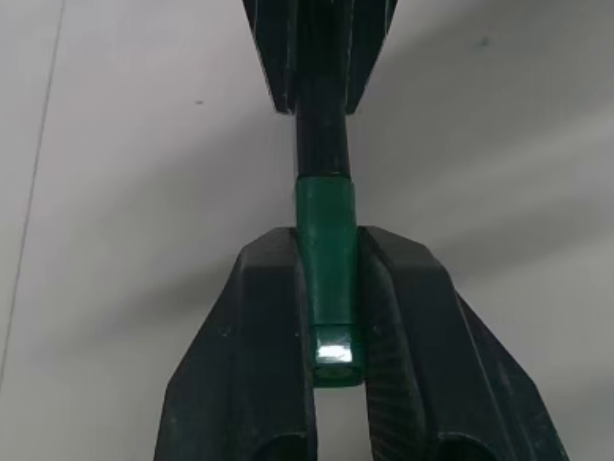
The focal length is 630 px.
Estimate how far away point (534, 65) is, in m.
0.192
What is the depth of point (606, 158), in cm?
16.6
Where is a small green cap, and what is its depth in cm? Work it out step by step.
Location: (327, 231)
Opposite edges: (324, 178), (332, 386)
Apparent size = √((332 - 324)² + (386 - 178)²) = 208 px
Actual size ≈ 3.2 cm
Distance from the camera = focal length × actual size / apparent size = 630 × 3.2 / 208 = 9.7 cm
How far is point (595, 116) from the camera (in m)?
0.174
